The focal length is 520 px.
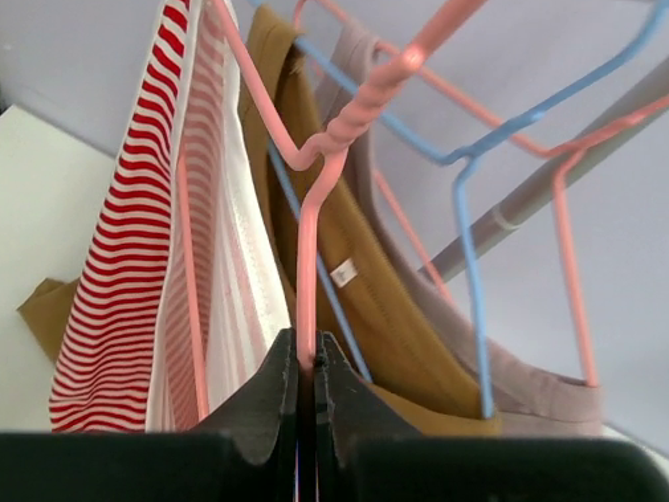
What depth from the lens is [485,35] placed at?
0.394 meters

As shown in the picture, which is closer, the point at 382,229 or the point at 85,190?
the point at 382,229

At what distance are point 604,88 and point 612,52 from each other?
0.093 ft

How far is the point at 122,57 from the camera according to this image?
1.746 feet

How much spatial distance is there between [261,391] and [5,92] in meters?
0.694

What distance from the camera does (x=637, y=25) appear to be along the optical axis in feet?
1.189

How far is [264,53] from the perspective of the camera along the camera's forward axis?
0.949ft

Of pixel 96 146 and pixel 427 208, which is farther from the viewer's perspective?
pixel 96 146

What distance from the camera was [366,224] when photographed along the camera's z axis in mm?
295

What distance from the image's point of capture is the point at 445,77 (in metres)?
0.428

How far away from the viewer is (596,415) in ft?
0.932

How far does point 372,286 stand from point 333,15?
0.231 m

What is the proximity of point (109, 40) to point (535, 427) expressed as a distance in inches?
20.36

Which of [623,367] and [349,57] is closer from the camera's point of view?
[349,57]

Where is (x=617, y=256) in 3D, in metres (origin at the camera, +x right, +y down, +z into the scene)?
(0.282, 0.006, 0.520)

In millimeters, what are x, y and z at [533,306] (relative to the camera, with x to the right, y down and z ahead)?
(237, 67, 619)

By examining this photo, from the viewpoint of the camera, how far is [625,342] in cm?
61.5
